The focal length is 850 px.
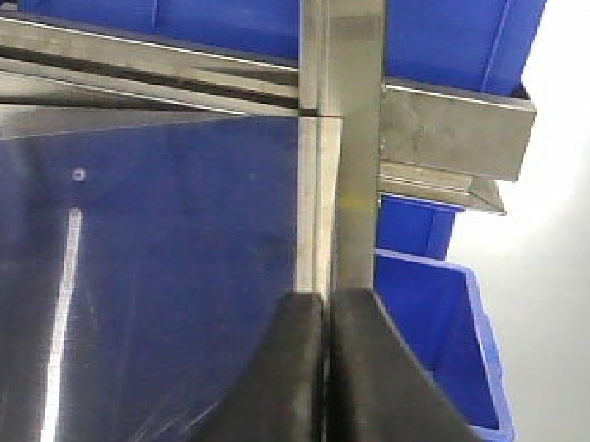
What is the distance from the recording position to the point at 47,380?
1.229 feet

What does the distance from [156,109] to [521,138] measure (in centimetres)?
30.8

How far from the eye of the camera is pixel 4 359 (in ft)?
1.267

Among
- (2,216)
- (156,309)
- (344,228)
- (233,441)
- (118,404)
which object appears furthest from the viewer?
(344,228)

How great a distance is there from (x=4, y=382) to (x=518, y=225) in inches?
77.64

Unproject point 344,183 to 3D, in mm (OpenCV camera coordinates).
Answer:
(39, -30, 692)

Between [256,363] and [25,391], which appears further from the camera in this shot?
[25,391]

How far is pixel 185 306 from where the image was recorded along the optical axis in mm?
427

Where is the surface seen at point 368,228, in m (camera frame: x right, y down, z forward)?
(0.060, 0.006, 0.707)

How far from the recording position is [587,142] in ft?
8.891

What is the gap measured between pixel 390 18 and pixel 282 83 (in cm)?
11.5

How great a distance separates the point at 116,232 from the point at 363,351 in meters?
0.409

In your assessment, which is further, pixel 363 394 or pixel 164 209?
pixel 164 209

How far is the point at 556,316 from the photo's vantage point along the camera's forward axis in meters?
1.858

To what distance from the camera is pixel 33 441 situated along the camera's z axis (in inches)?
13.51

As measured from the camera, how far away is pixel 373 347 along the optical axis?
10.0 centimetres

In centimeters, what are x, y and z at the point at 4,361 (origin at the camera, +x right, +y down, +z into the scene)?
(-12.6, 6.0, 38.5)

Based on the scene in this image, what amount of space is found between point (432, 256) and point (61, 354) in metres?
0.988

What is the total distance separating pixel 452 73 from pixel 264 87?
0.558 feet

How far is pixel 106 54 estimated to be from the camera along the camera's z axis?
70.6cm

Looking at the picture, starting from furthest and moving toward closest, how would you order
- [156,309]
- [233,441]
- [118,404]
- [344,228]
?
[344,228], [156,309], [118,404], [233,441]

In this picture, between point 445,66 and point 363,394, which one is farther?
point 445,66

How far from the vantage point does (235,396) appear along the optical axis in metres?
0.093
